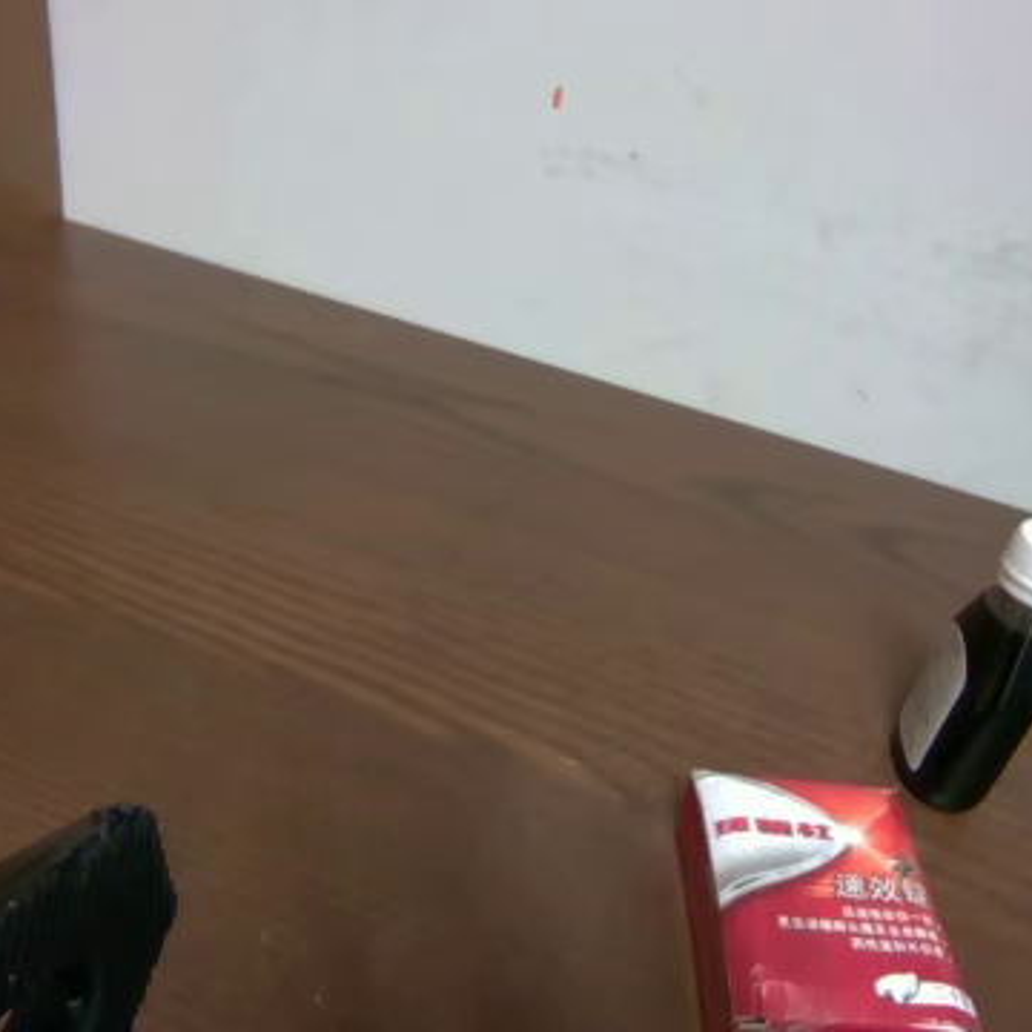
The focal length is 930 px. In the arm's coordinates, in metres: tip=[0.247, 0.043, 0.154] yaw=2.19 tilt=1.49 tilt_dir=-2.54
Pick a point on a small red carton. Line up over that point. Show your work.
Small red carton: pixel (815, 918)
Spot straight below the gripper: below the image
Gap right in the image ≈ 0.094 m
Gap up in the image ≈ 0.096 m
Image right, in the arm's axes = (cos(yaw), sin(yaw)) = (cos(2.19), sin(2.19)) = (-0.580, 0.814)
Image up, in the arm's axes = (-sin(yaw), cos(yaw)) = (-0.814, -0.580)
Move = gap right * image right + gap up * image up = 0.094 * (-0.580, 0.814) + 0.096 * (-0.814, -0.580) = (-0.133, 0.021) m
Goal = tip + move = (0.247, 0.043) + (-0.133, 0.021) = (0.114, 0.064) m
Length of the move = sqrt((-0.133)^2 + 0.021^2) = 0.135 m
Lined up before the move (within 0.02 m)? 0.135 >= 0.02, so no
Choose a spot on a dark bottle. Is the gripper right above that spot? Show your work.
Dark bottle: pixel (987, 677)
Spot straight below the gripper: below the image
Gap right in the image ≈ 0.169 m
Gap up in the image ≈ 0.188 m
Image right, in the arm's axes = (cos(yaw), sin(yaw)) = (cos(2.19), sin(2.19)) = (-0.580, 0.814)
Image up, in the arm's axes = (-sin(yaw), cos(yaw)) = (-0.814, -0.580)
Move = gap right * image right + gap up * image up = 0.169 * (-0.580, 0.814) + 0.188 * (-0.814, -0.580) = (-0.251, 0.029) m
Goal = tip + move = (0.247, 0.043) + (-0.251, 0.029) = (-0.004, 0.072) m
Length of the move = sqrt((-0.251)^2 + 0.029^2) = 0.253 m
Lined up (within 0.02 m)? 0.253 >= 0.02, so no
